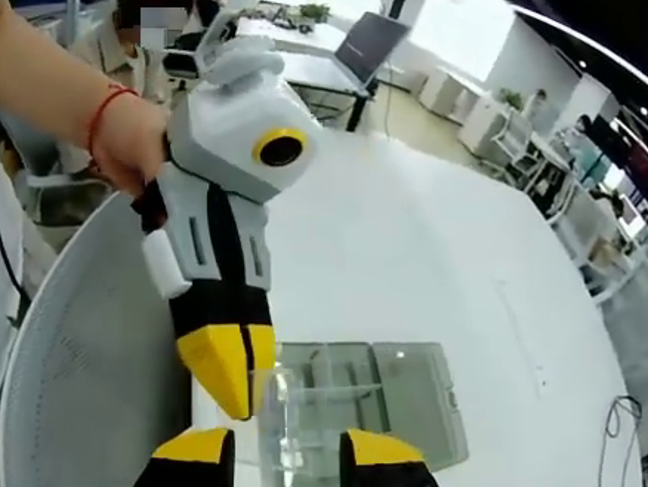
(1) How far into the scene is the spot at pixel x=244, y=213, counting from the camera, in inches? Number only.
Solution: 7.3
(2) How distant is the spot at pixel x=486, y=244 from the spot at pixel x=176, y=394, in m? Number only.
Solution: 0.683
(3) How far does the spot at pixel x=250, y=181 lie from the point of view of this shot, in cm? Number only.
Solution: 17.1
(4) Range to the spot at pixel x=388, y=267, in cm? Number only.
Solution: 49.9
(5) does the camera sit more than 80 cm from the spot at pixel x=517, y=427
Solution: No.
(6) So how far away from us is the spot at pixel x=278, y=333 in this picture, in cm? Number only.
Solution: 35.7
